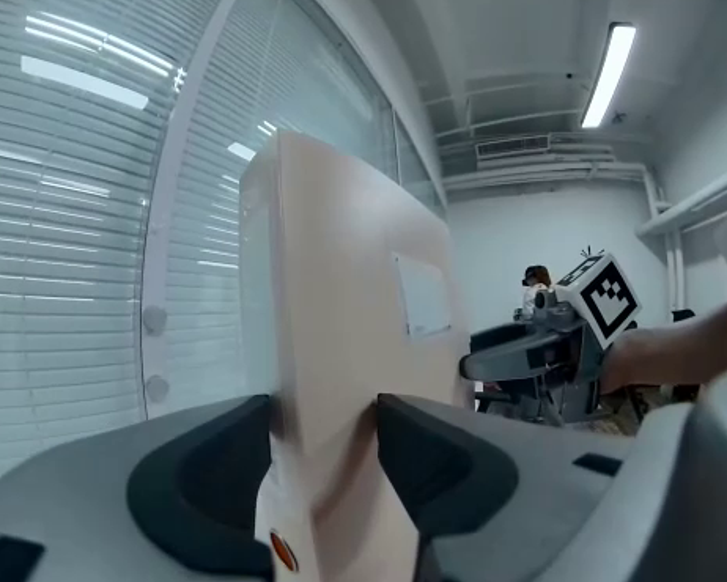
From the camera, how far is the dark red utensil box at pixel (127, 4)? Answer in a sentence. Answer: I can't tell, because I don't see any dark red utensil box.
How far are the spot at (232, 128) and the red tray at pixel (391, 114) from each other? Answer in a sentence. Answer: I don't see a red tray.
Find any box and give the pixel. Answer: (340, 337)
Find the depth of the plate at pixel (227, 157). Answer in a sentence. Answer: I'd need a view that shows the plate, and this one doesn't.
